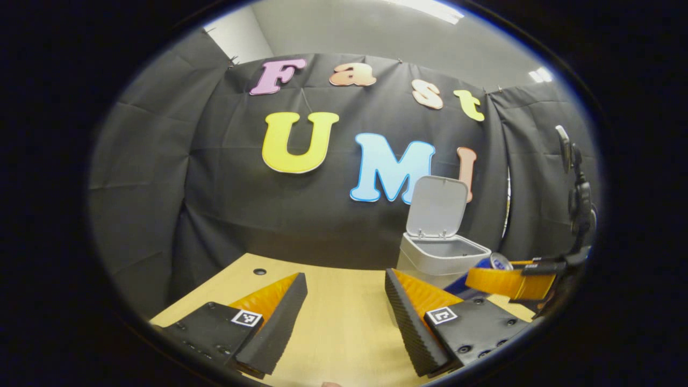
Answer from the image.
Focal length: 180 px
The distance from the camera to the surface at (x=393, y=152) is 73.8cm.
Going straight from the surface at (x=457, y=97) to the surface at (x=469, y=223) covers 87.7cm.
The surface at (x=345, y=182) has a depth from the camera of 72.8cm.
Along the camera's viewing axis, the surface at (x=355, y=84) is 68.8cm out.
